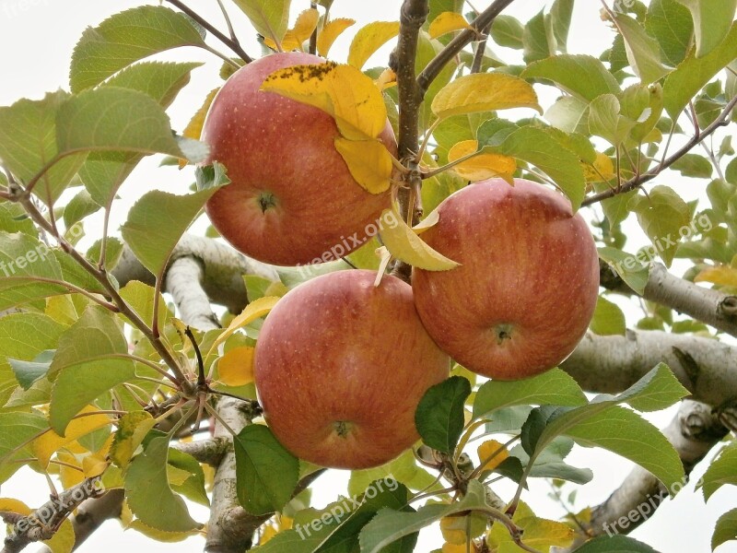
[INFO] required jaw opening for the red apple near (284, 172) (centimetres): 8.1
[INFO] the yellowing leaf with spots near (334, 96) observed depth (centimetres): 43.0
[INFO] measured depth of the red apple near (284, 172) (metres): 0.458
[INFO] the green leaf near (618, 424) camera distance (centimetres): 49.1
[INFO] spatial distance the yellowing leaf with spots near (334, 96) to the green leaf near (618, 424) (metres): 0.186
